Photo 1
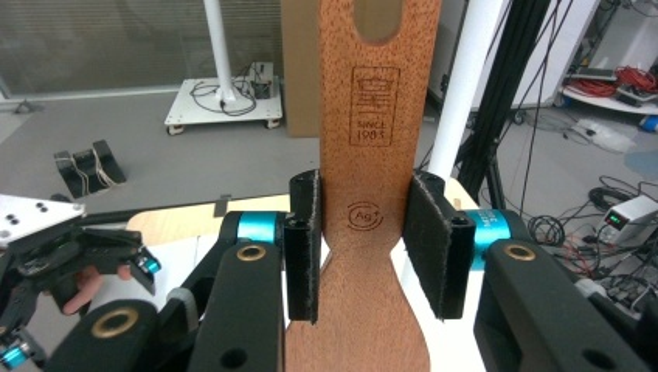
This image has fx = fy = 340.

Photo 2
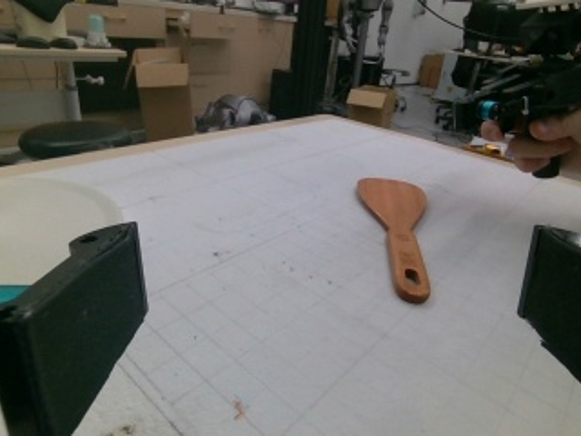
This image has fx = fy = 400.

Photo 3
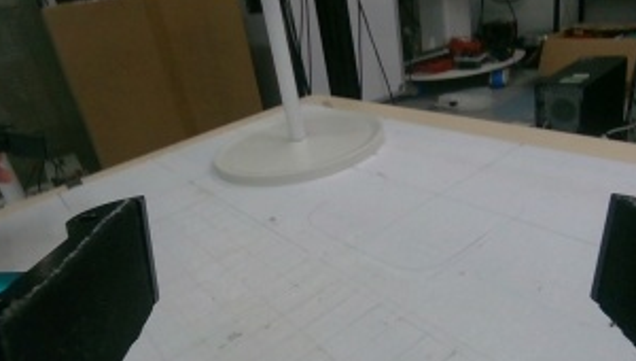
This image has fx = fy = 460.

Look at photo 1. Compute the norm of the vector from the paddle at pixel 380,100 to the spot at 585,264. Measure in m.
approx. 1.616 m

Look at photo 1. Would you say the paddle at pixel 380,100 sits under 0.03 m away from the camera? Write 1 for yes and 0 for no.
0

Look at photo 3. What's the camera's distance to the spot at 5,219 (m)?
approx. 0.542 m

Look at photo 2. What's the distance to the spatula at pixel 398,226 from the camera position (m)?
approx. 0.375 m

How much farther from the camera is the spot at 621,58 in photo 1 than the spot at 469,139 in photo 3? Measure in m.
1.792 m

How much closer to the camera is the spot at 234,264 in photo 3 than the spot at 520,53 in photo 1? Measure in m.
0.748 m

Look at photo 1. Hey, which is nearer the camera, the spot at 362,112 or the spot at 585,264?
the spot at 362,112

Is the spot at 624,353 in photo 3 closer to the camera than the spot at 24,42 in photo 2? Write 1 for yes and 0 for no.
1

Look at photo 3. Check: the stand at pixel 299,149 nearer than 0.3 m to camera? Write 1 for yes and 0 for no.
0

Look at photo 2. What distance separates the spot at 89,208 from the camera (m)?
approx. 0.334 m

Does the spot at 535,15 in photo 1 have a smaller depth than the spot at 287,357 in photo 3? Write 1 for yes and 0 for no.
0

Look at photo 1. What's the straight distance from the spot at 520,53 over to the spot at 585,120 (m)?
approx. 1.544 m

